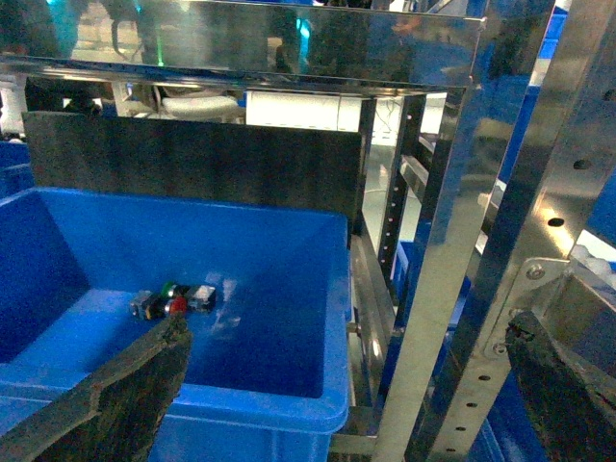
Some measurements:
(1) Looking at this photo, what's the depth of the buttons seen at column 174, row 299?
a) 21.7 inches
b) 11.2 inches
c) 5.8 inches
d) 3.0 inches
Solution: a
(2) Could you estimate how far point column 246, row 325 is from the camera?
a) 14.2 inches
b) 34.4 inches
c) 22.1 inches
Solution: c
(3) Would you say point column 147, row 409 or point column 141, row 179 is farther from the camera?
a) point column 147, row 409
b) point column 141, row 179
Solution: b
(4) Looking at this photo, what's the depth of point column 273, row 164?
a) 33.5 inches
b) 53.7 inches
c) 20.9 inches
Solution: c
(5) Distance of point column 210, row 209 from the lens?
a) 32.8 inches
b) 77.9 inches
c) 50.6 inches
d) 21.3 inches
Solution: d
(6) What's the camera's distance to point column 44, row 189?
a) 37.3 inches
b) 22.1 inches
Solution: b
(7) What's the range from the camera to point column 56, row 324?
a) 10.6 inches
b) 5.3 inches
c) 21.4 inches
Solution: c
